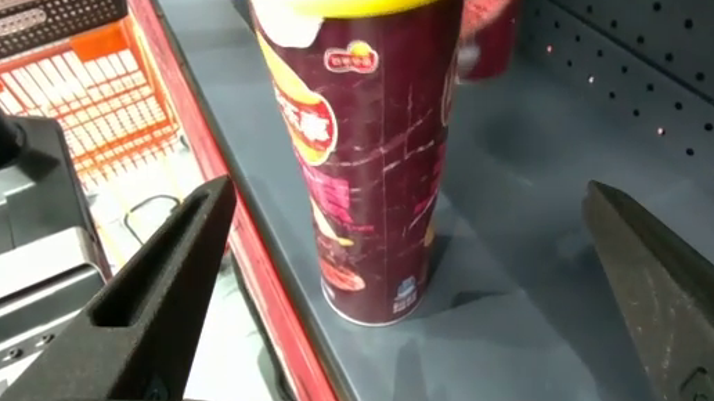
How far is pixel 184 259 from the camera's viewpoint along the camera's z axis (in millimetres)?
92

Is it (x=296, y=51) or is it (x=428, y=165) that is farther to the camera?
(x=428, y=165)

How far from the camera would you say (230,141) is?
1.239 ft

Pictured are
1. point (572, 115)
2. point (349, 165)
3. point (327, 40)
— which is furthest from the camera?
point (572, 115)

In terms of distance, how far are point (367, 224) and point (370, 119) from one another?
0.194 feet

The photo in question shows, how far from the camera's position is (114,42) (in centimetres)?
80.6

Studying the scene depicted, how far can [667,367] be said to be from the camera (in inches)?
3.31

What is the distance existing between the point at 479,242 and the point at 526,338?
0.070m

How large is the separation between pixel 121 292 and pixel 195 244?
0.057 feet

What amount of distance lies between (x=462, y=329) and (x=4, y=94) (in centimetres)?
81.9

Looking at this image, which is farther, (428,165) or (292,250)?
(292,250)

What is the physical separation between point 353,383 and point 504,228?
5.70 inches

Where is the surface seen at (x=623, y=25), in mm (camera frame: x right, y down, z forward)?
(204, -135, 336)

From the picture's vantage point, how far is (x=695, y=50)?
11.57 inches

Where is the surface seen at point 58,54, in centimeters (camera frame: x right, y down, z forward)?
(-48.4, -23.7, 75.6)

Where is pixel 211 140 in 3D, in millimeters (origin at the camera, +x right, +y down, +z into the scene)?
(-120, -49, 379)

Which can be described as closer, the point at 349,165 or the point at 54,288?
the point at 349,165

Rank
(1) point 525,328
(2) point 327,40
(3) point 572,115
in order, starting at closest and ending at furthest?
(2) point 327,40 < (1) point 525,328 < (3) point 572,115

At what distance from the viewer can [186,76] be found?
43.4 cm

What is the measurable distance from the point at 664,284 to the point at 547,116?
1.050 ft

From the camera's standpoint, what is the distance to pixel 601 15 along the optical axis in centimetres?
35.0

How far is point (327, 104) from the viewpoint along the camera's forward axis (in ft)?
0.457

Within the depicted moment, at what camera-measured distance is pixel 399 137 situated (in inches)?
5.95
